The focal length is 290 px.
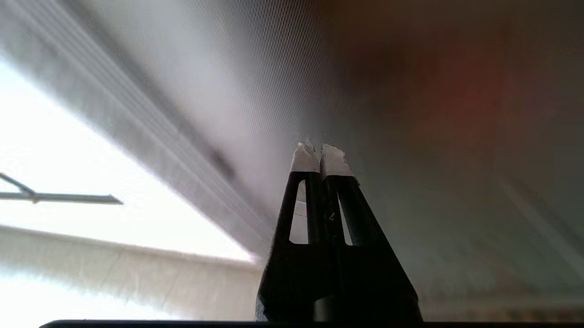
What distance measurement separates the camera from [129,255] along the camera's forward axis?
197.0cm

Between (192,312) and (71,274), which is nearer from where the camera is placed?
(192,312)

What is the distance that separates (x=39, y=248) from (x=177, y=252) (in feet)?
5.33

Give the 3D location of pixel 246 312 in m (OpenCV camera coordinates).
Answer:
(-0.235, 0.718, 1.416)

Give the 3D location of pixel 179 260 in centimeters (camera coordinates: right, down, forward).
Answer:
(-69.8, 58.7, 177.2)

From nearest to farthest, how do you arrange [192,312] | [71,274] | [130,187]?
[130,187], [192,312], [71,274]

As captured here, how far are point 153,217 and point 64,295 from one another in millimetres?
1357

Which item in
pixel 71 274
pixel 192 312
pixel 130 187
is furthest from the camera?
pixel 71 274

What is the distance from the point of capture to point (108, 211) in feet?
4.79

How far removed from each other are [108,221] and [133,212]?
381 mm

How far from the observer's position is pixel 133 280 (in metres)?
1.84

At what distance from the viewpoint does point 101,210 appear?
1.48 meters

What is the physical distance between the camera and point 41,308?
6.650ft

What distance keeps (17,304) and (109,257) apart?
848 mm

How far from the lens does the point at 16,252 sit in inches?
100.67

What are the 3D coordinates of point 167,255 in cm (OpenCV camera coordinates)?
(-79.4, 57.4, 183.4)

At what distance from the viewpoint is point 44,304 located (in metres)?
2.04

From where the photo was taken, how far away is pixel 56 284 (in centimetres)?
211.0

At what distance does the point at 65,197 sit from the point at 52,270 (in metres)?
1.12

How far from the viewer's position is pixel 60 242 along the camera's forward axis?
2.38 m

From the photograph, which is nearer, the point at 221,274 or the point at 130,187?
the point at 130,187

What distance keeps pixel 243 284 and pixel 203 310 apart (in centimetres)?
24.9
